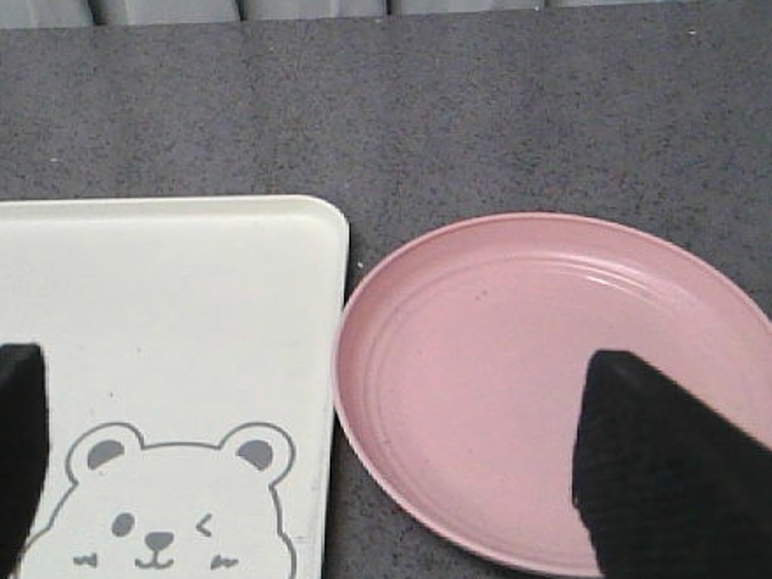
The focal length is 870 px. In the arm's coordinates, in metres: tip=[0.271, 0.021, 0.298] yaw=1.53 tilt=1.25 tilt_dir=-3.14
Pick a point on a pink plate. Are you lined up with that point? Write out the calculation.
Pink plate: pixel (471, 334)
Where the gripper would land, going straight down: below the picture
Error right in the picture ≈ 0.051 m
Error up in the picture ≈ 0.211 m
Picture right, in the arm's axes = (cos(yaw), sin(yaw)) = (cos(1.53), sin(1.53)) = (0.041, 0.999)
Picture up, in the arm's axes = (-sin(yaw), cos(yaw)) = (-0.999, 0.041)
Move = error right * picture right + error up * picture up = 0.051 * (0.041, 0.999) + 0.211 * (-0.999, 0.041) = (-0.209, 0.060) m
Goal = tip + move = (0.271, 0.021) + (-0.209, 0.060) = (0.062, 0.081) m
Length of the move = sqrt((-0.209)^2 + 0.060^2) = 0.217 m
Lined up (within 0.02 m)? 0.217 >= 0.02, so no
